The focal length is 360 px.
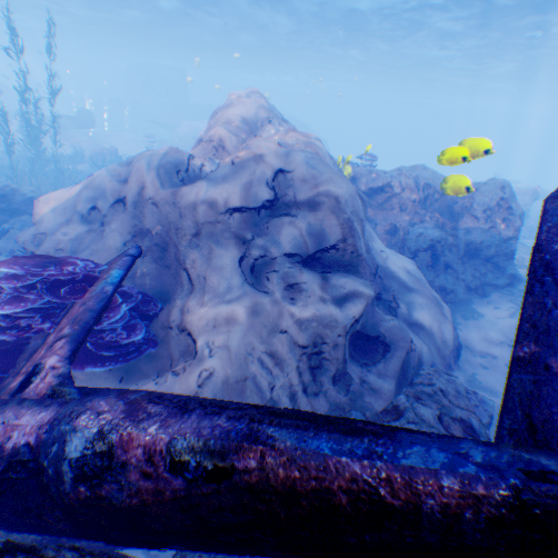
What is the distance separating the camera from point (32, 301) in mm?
4588

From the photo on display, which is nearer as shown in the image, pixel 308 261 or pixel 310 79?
pixel 308 261

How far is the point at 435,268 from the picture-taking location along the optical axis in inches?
389

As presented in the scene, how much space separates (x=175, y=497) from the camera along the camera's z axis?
198 cm

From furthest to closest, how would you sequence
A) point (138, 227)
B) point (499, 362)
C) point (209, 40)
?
point (209, 40) > point (499, 362) > point (138, 227)

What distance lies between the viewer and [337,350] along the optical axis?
5064 millimetres

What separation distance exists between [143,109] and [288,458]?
54.2 meters

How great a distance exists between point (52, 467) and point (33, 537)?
8.43 ft

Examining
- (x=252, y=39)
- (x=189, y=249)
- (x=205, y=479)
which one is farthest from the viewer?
(x=252, y=39)

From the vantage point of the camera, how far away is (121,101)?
47874 mm

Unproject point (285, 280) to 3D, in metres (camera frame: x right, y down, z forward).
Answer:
(0.09, 0.01, 5.32)

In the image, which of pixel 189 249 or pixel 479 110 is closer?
pixel 189 249

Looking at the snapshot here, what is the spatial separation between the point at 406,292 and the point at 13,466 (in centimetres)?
668

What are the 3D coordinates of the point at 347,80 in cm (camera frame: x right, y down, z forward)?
(1057, -3075, 5330)

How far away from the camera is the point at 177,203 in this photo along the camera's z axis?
20.7 feet

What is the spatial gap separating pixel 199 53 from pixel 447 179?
49762mm

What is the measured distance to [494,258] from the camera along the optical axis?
10229 mm

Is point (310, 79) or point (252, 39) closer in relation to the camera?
point (252, 39)

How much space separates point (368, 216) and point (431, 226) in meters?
2.31

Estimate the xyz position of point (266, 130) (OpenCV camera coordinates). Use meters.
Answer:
(-0.35, -4.04, 9.45)

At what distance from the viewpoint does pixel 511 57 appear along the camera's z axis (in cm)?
3066

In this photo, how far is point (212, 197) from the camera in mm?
5882

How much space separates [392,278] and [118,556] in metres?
6.64
